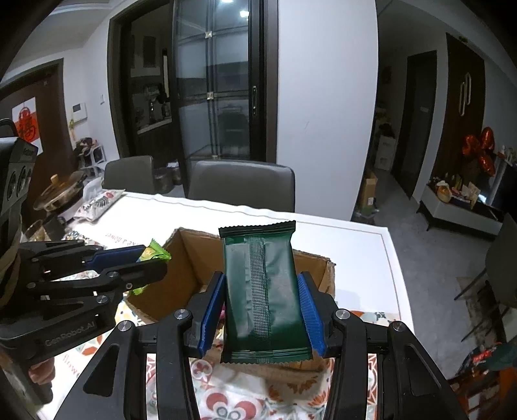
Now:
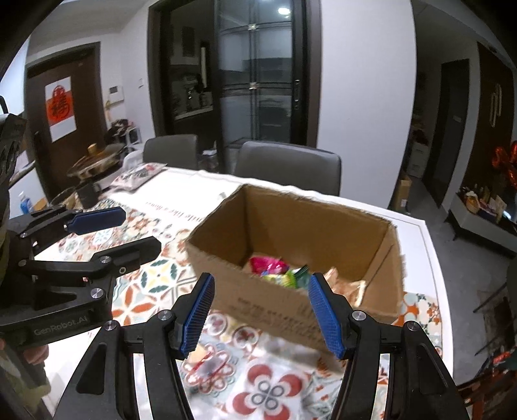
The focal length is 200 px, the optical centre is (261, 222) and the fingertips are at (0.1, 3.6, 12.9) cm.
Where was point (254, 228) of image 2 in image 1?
[197, 264]
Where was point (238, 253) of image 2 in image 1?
[187, 288]
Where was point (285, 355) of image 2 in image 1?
[237, 384]
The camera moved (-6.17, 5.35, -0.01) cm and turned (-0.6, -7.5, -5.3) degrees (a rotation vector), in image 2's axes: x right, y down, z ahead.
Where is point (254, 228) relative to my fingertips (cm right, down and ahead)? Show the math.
Match in image 1: (197, 264)
Lens distortion: too large to triangulate
Depth ≈ 34.8 cm
Right of the camera = (x - centre x) * depth / focal length = (254 - 261) * 34.8 / 200 = -1.2 cm
Down from the camera = (y - centre y) * depth / focal length = (228 - 222) * 34.8 / 200 = 1.0 cm
From the fingertips = (right, down, depth) - fingertips = (-1.2, 1.0, 34.8) - (0.1, 3.6, 12.9) = (-1.3, -2.6, 21.9) cm
If I closed now, would that point be between the fingertips? no
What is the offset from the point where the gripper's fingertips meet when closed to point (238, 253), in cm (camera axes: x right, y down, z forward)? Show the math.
Match in image 1: (187, 288)
Lens distortion: too large to triangulate
Depth ≈ 35.0 cm
Right of the camera = (x - centre x) * depth / focal length = (238 - 261) * 35.0 / 200 = -4.0 cm
Down from the camera = (y - centre y) * depth / focal length = (253 - 222) * 35.0 / 200 = 5.4 cm
From the fingertips = (right, down, depth) - fingertips = (-4.0, 5.4, 35.0) - (0.1, 3.6, 12.9) = (-4.1, 1.8, 22.1) cm
If I closed now, would that point be between the fingertips? no
